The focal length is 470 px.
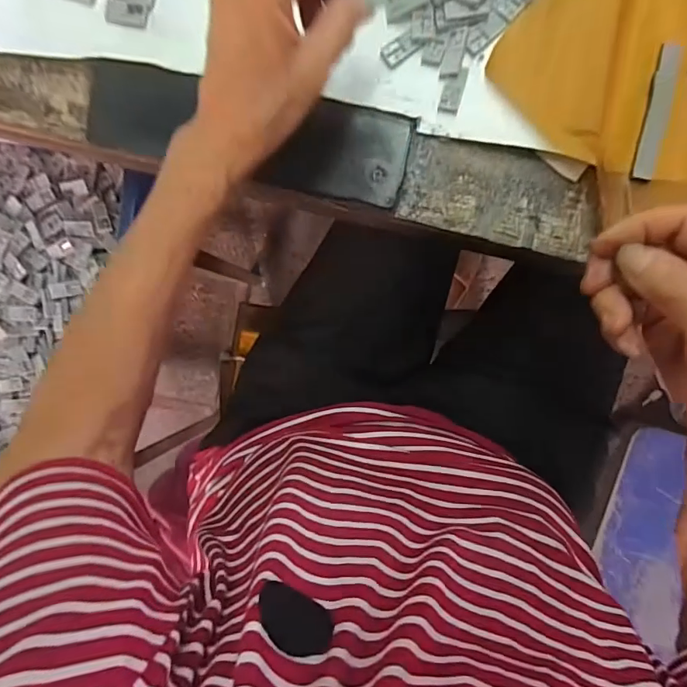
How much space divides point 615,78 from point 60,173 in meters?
0.498

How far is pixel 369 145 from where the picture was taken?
0.315 m

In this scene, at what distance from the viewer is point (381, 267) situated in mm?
376

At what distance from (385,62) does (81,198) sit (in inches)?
13.47

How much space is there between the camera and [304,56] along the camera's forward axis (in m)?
0.240

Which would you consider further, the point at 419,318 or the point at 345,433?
the point at 419,318

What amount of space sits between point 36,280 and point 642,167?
540mm

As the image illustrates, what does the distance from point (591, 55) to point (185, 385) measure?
938 millimetres

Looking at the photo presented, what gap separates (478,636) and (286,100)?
0.921 ft

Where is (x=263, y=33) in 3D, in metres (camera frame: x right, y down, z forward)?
(-0.036, -0.138, 0.223)

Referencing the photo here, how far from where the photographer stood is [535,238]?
31.7 cm

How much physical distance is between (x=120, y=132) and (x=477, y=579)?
36.3 cm

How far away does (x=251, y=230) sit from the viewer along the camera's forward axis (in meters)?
1.006

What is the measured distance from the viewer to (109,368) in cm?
25.0

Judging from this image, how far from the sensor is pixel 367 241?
37.1cm

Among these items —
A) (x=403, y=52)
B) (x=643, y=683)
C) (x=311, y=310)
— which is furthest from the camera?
(x=311, y=310)

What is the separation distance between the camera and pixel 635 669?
229 millimetres

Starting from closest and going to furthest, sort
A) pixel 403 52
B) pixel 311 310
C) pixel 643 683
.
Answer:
pixel 643 683 < pixel 403 52 < pixel 311 310

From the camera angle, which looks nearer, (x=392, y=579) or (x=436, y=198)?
(x=392, y=579)

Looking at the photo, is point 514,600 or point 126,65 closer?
point 514,600

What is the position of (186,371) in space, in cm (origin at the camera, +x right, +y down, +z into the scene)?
(-34.3, 6.4, 103.9)

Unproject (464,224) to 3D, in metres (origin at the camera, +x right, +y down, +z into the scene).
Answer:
(0.083, -0.080, 0.321)

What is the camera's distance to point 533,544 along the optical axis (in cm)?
28.4
